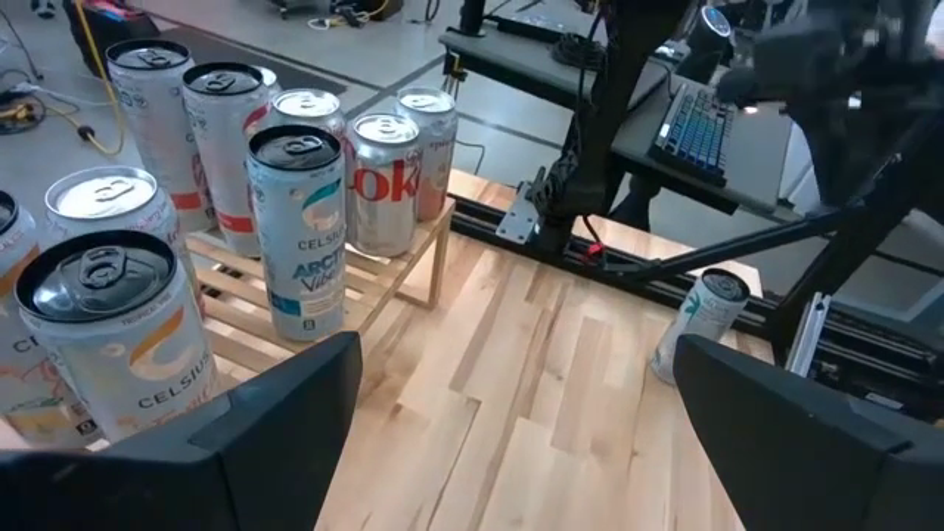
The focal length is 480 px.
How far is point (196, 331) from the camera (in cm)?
22.2
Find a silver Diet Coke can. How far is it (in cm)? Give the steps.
Pixel: (385, 133)
Edge pixels: (379, 256), (387, 114)
Span in pixels = √((387 - 379)² + (256 - 114)²) = 142 px
True span ≈ 12.6 cm
Distance from the camera = focal length × true span / span in pixels = 480 × 12.6 / 142 = 42.6 cm
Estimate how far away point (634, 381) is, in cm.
61.3
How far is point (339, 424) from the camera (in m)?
0.09
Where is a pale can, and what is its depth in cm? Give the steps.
Pixel: (297, 161)
Edge pixels: (260, 233), (344, 233)
Span in pixels = 344 - 260 = 84 px
True span ≈ 5.3 cm
Distance from the camera = focal length × true span / span in pixels = 480 × 5.3 / 84 = 30.3 cm
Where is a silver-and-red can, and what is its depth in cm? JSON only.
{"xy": [224, 86], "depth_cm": 34.0}
